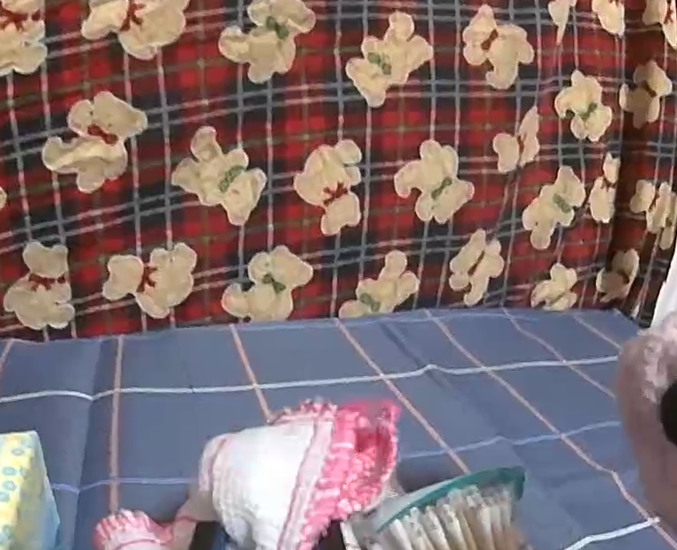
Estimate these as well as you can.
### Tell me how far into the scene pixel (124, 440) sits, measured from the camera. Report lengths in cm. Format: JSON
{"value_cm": 26.4}

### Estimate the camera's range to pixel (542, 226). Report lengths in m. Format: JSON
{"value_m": 0.525}

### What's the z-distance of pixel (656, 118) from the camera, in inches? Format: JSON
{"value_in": 19.8}

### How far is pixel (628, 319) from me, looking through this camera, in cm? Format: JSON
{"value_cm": 56.7}

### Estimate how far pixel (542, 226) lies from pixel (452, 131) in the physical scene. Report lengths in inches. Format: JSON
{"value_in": 5.7}

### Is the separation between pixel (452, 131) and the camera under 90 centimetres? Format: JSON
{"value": true}

